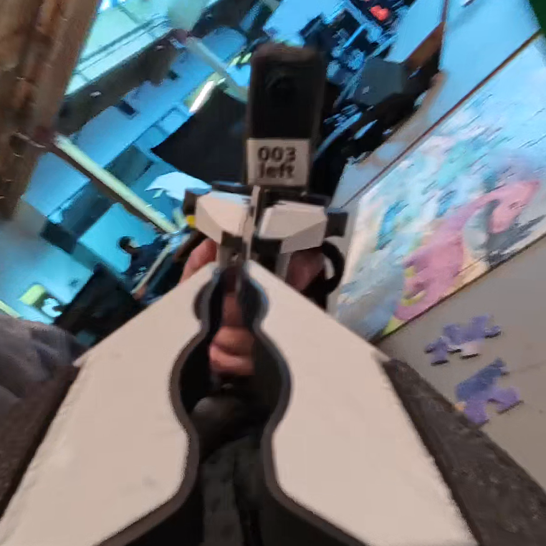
Query: Let me know the depth of pixel 505,376.
Result: about 237 millimeters
Query: Which sits closer to the camera, pixel 279,260 or pixel 123,499, in this frame?
Result: pixel 123,499
Query: Is it more than 500 millimeters from the camera to pixel 222,200? Return a boolean.
Result: false
Query: Report the depth value at pixel 171,305.
Result: about 111 millimeters
